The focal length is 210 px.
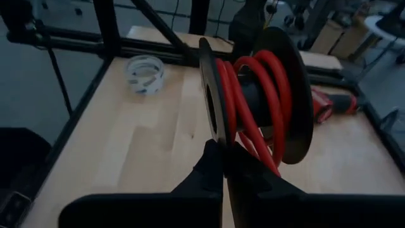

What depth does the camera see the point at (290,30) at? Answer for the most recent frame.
About 255.8 cm.
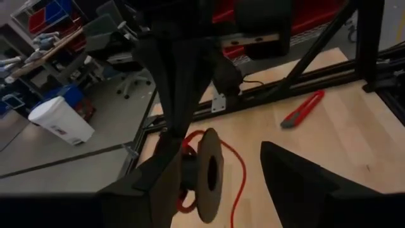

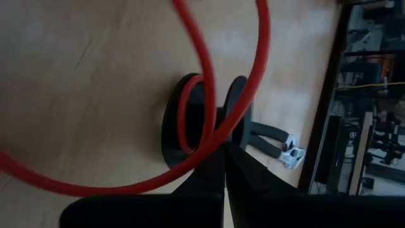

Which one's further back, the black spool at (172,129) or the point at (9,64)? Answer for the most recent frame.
The black spool at (172,129).
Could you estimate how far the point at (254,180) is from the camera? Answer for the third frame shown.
About 6.5 cm.
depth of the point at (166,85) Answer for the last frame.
About 13.2 cm.
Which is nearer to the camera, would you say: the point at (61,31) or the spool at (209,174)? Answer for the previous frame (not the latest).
The spool at (209,174).
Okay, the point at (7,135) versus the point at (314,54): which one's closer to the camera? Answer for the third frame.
The point at (7,135).
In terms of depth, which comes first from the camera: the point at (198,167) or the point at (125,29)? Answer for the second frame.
The point at (198,167).
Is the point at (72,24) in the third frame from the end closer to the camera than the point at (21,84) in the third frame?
No.
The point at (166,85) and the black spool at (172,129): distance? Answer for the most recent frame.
About 2.9 cm.
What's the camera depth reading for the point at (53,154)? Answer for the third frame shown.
About 9.3 cm.
